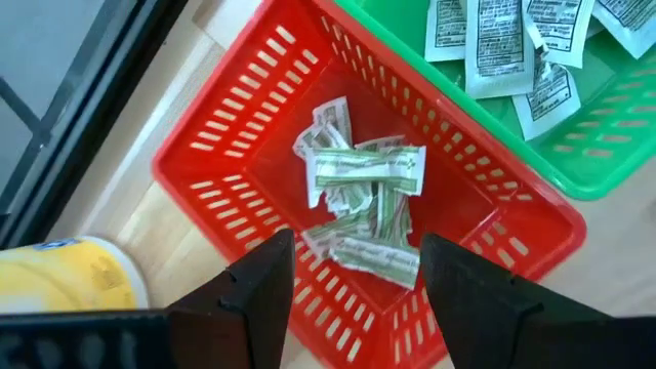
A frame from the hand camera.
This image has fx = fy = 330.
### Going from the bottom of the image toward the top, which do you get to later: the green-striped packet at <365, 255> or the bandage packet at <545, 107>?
the bandage packet

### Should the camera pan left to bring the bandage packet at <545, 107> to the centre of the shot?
no

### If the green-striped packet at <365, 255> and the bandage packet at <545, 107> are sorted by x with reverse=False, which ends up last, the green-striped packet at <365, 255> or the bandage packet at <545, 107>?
the bandage packet

